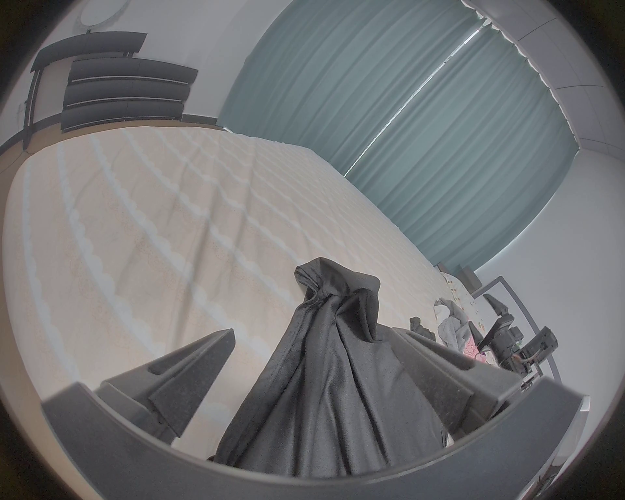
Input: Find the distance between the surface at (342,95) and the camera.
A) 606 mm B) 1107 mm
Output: B) 1107 mm
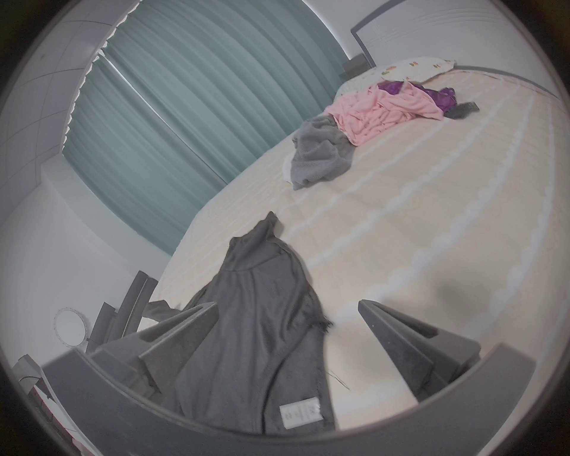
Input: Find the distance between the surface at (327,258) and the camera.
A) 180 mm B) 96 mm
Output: A) 180 mm
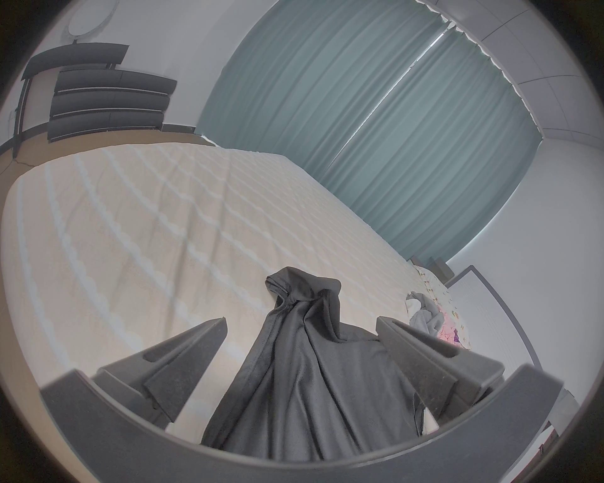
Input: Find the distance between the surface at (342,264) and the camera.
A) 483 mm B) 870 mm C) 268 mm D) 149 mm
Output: A) 483 mm
